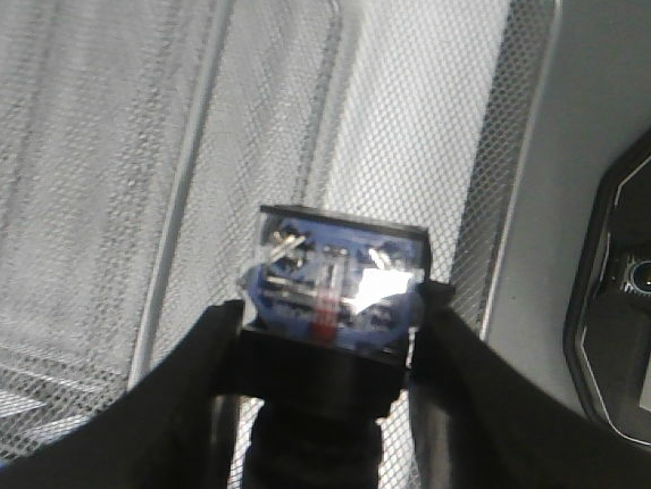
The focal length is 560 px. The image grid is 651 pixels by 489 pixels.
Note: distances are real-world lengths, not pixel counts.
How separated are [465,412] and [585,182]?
1.057m

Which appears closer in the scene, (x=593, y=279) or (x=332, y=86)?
(x=332, y=86)

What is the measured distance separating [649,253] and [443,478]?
0.915 metres

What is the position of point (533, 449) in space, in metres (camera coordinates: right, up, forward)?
(0.024, -0.024, 0.067)

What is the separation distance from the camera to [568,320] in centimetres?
103.1

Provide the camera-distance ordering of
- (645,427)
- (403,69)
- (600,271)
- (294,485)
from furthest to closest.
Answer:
(600,271) → (645,427) → (403,69) → (294,485)

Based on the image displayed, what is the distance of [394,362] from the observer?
0.343ft

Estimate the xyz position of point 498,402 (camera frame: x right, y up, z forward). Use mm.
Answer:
(24, -22, 78)

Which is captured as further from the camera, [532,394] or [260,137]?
[260,137]

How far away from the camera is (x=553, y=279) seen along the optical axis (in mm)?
1042

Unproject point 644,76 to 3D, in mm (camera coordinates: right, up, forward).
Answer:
(576, 303, 998)

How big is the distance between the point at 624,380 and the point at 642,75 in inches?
21.32

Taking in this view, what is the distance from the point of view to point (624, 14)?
1.000 m

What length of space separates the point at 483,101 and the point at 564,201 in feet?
2.547

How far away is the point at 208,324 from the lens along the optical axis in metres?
0.109

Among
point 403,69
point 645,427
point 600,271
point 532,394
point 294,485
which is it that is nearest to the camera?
point 532,394

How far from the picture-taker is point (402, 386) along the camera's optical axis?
0.105m

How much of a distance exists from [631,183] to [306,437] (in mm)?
1010

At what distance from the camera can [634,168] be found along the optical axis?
0.968m

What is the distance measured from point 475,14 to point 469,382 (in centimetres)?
30.8

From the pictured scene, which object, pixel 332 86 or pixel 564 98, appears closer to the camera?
pixel 332 86

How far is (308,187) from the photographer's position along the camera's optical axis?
35.9cm

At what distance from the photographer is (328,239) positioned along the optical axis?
0.360 feet
